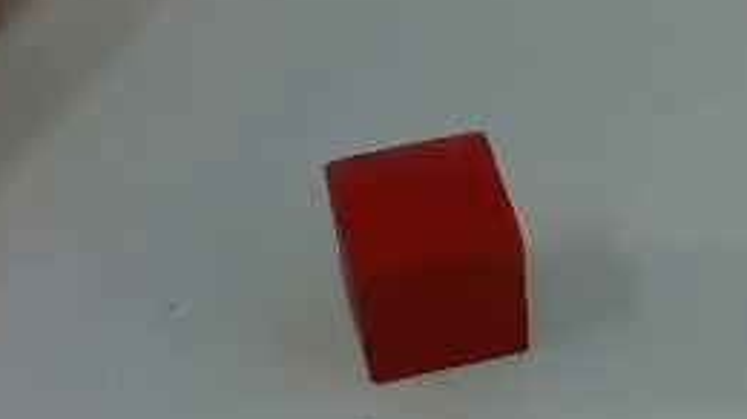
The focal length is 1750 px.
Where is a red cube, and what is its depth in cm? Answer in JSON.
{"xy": [429, 233], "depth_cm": 49.3}
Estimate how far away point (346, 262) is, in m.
0.496
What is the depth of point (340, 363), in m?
0.529
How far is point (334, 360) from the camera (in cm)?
53.0
